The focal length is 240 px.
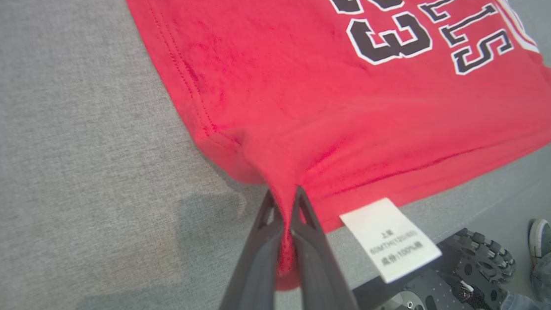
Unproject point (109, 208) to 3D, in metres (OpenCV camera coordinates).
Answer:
(-0.093, 0.030, 0.141)

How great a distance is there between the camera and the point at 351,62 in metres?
0.185

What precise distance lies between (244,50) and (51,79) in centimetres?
11.2

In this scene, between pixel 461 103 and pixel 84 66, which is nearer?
pixel 84 66

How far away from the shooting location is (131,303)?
0.465 feet

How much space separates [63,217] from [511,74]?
38.3cm

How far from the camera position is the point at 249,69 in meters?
0.166

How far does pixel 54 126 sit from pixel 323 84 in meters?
0.165

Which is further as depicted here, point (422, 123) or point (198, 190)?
point (422, 123)

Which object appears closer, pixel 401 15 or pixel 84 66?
pixel 84 66

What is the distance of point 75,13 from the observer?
14.9 centimetres

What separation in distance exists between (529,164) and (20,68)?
0.475 meters

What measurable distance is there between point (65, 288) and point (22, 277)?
0.072ft

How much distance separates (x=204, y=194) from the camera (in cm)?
15.5

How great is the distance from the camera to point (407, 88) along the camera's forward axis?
19.4 cm

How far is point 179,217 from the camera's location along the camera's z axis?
0.151m

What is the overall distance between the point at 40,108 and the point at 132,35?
0.065 m

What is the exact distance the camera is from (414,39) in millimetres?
205

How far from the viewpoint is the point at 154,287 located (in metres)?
0.145

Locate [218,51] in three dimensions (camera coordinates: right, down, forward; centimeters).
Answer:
(-3.7, -6.8, 16.4)

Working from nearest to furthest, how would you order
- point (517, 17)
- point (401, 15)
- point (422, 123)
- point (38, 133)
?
point (38, 133), point (422, 123), point (401, 15), point (517, 17)

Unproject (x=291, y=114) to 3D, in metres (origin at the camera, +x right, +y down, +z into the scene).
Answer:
(0.011, -0.027, 0.164)

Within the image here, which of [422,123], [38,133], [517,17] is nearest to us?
[38,133]
